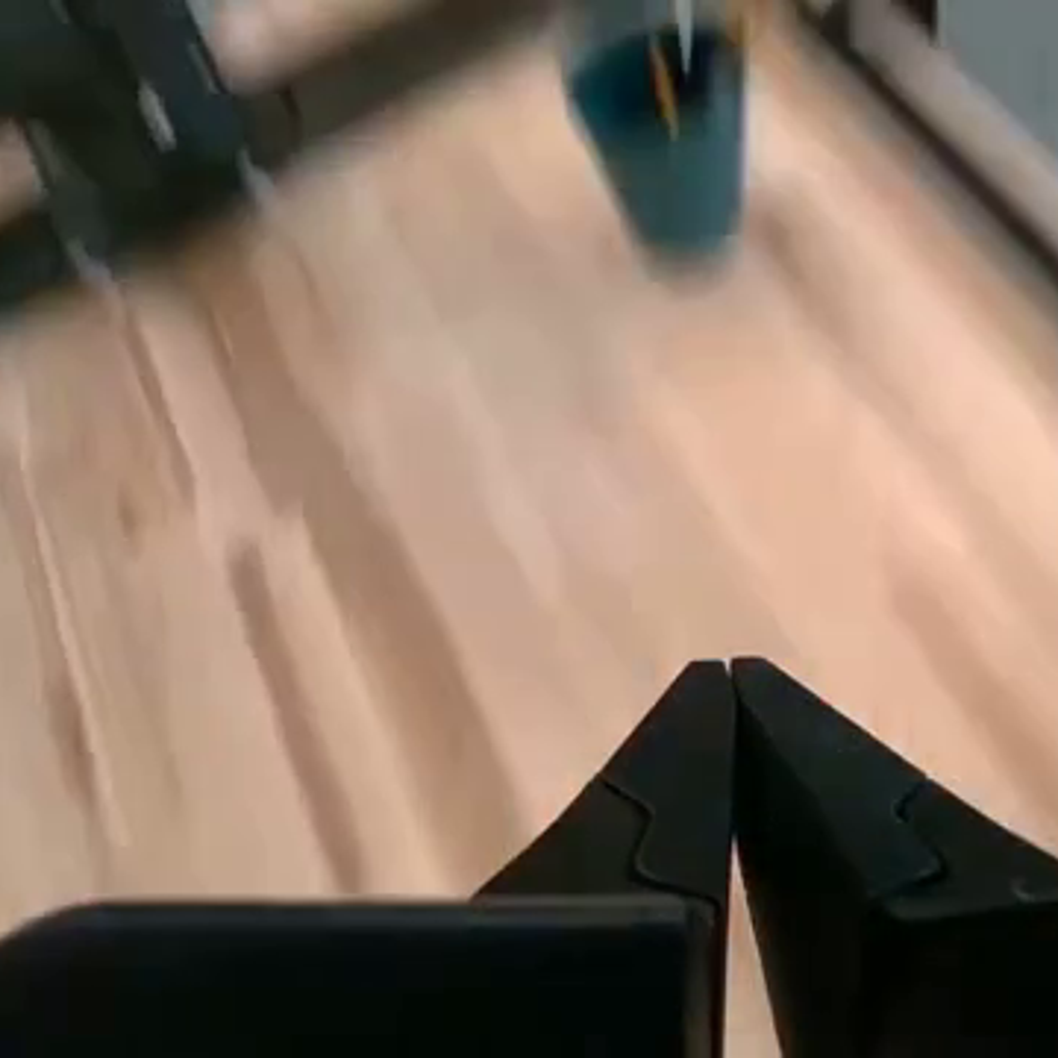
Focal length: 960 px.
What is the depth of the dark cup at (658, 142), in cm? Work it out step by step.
True size ≈ 6.4 cm
Edge pixels: (592, 142), (742, 142)
Size in the image = 742 - 592 = 150 px
Depth = focal length · true size / size in the image = 960 · 6.4 / 150 = 41.0 cm
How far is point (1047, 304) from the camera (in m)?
0.446
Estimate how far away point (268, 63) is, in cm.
59.8
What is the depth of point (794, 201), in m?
0.496
